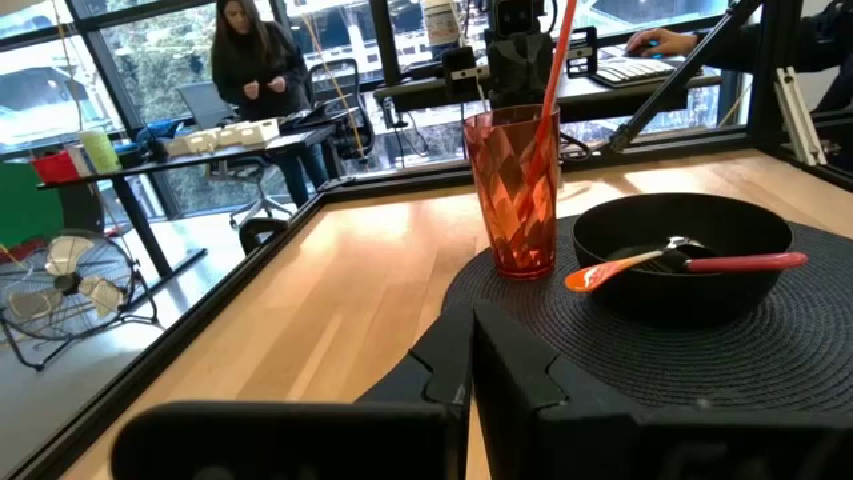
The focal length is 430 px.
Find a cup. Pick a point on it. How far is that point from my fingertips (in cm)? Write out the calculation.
Where the fingertips would meet: at (470, 319), depth ≈ 11.0 cm
Cup: at (516, 179), depth ≈ 40.6 cm
Ahead = object depth - fingertip depth = 40.6 - 11.0 = 29.6 cm
Right of the fingertips ≈ 7.1 cm
Down from the fingertips ≈ -8.0 cm
Straight-line distance = sqrt(ahead^2 + right^2 + down^2) = sqrt(29.6^2 + 7.1^2 + (-8.0)^2) = 31.5 cm
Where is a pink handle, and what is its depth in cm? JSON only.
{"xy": [795, 259], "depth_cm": 25.2}
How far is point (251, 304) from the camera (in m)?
0.519
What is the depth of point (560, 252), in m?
0.493
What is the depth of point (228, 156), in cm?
215.2
